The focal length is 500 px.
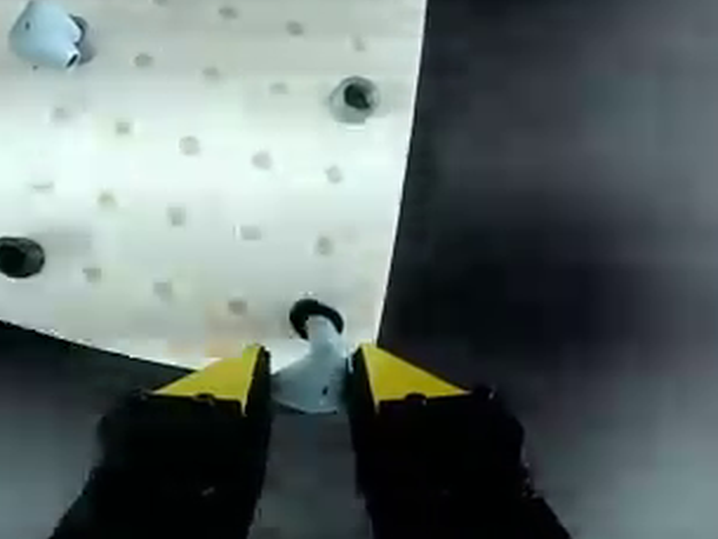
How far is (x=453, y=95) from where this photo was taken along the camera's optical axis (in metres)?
0.152

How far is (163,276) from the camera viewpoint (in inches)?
4.92

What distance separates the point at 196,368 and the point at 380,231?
6.4cm

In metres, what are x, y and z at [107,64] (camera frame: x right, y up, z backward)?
(-0.070, 0.054, -0.116)

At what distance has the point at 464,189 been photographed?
15.4cm

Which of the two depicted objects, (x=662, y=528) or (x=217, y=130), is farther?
(x=662, y=528)

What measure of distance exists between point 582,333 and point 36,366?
0.180m

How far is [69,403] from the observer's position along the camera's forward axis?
0.124 metres

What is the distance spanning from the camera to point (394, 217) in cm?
14.3

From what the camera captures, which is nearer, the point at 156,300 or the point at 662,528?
the point at 156,300

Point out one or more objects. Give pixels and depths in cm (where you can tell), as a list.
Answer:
- light-blue earbud (304, 366)
- black peg (304, 314)
- board (217, 154): 12.7 cm

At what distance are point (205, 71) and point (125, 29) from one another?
0.090ft

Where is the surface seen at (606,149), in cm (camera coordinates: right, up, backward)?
(9.7, 4.2, -17.3)

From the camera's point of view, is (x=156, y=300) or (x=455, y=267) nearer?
(x=156, y=300)

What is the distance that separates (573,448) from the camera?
0.575 feet

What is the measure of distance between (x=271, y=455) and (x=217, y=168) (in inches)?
3.36

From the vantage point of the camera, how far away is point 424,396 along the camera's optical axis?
9.4 centimetres

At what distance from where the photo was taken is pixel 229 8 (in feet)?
0.410
